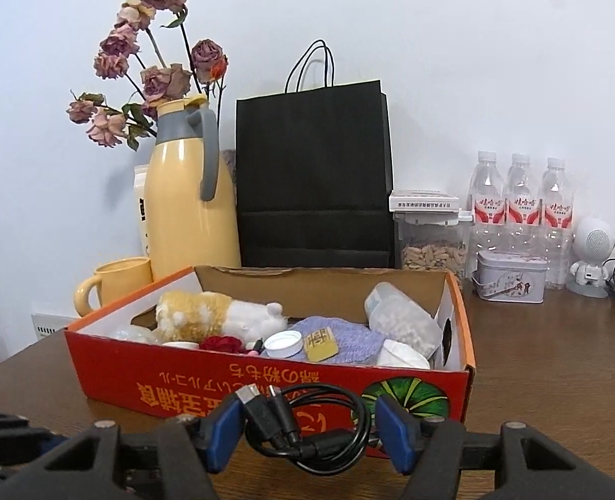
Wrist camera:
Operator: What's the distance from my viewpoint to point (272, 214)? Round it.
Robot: It's 61 cm away.
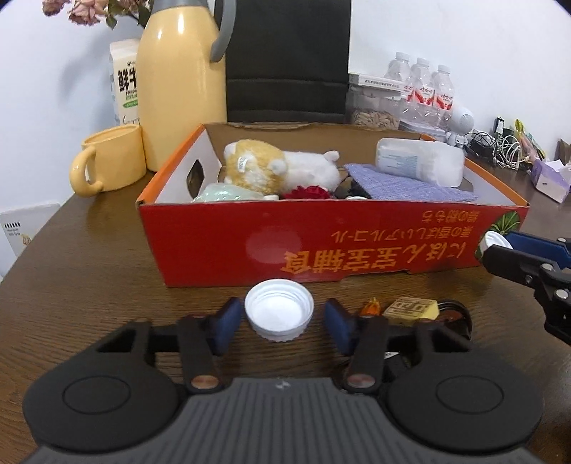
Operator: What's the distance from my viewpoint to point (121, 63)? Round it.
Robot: It's 31 cm away.
